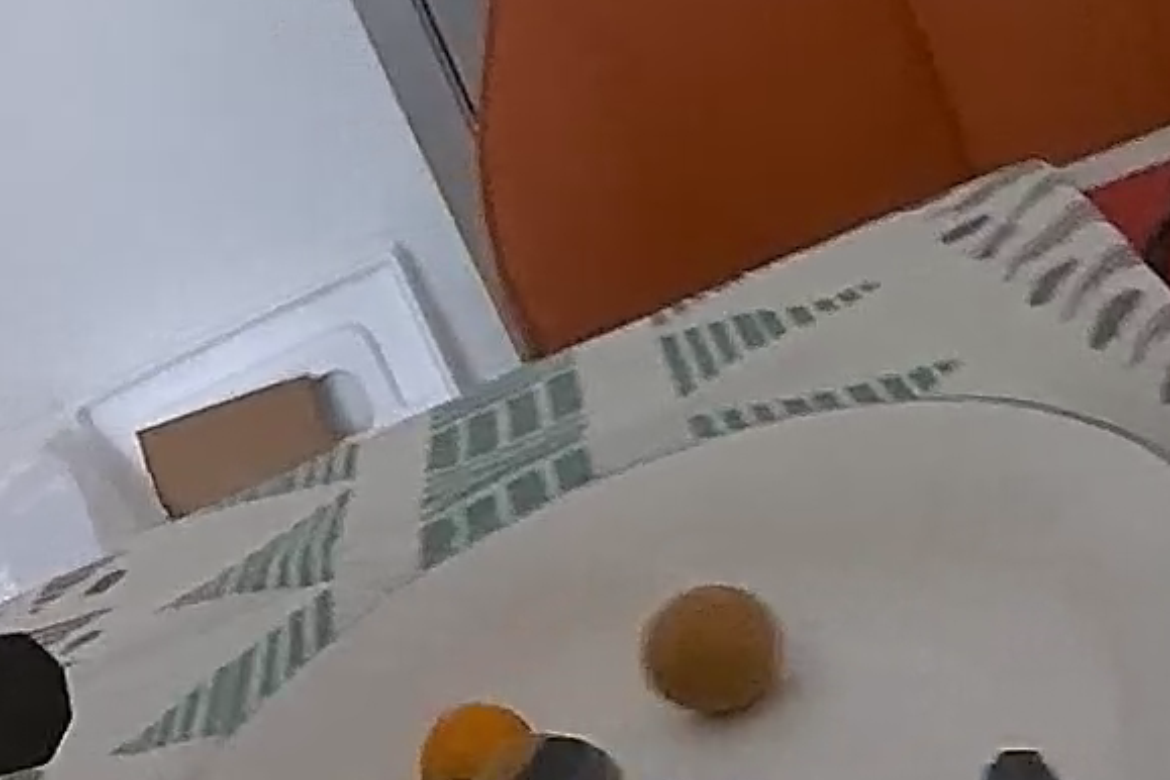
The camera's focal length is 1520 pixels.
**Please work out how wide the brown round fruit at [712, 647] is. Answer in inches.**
1.1

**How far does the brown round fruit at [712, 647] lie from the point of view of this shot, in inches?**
11.3

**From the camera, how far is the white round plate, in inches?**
10.8

